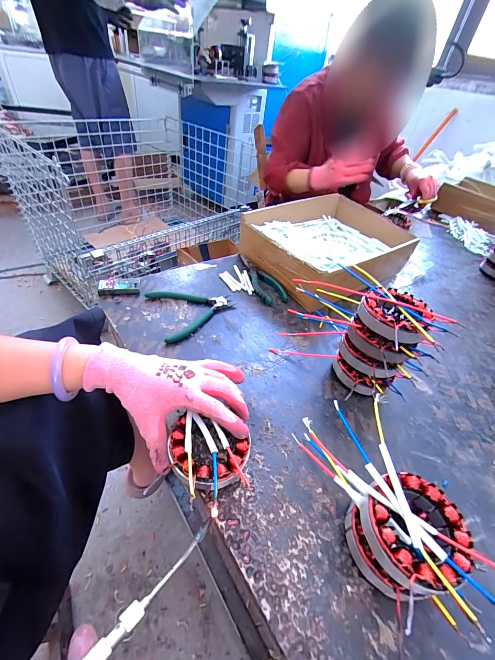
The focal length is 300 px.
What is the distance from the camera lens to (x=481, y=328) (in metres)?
0.585

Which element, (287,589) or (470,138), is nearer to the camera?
(287,589)

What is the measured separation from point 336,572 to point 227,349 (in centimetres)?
28.8

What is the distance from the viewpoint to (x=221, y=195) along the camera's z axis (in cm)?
143.3

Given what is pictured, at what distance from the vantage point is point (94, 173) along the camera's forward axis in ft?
4.551

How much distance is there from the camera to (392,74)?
2.994 ft

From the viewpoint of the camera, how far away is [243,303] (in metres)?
0.540

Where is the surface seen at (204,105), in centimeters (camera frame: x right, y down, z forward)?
(-22.3, -117.4, 154.6)

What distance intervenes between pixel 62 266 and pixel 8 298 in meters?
0.354

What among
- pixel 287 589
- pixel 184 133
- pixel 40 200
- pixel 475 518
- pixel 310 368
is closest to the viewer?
pixel 287 589

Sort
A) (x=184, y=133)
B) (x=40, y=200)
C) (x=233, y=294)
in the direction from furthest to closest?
(x=184, y=133), (x=40, y=200), (x=233, y=294)

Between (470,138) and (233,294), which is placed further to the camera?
(470,138)

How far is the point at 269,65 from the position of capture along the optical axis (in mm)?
1530

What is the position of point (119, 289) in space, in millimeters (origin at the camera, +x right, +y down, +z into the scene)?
(-221, -70, 508)

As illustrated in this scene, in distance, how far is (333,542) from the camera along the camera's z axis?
291mm

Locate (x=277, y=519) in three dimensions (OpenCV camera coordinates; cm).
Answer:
(3.0, 19.1, 29.9)

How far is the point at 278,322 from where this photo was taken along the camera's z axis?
516 mm

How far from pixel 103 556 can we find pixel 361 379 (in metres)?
0.733

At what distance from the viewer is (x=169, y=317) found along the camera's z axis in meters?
0.482

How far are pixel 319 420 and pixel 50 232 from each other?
49.41 inches

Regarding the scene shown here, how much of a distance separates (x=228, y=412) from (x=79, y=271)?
3.411 feet

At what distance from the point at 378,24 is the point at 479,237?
26.93 inches

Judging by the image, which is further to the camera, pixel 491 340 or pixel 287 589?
pixel 491 340
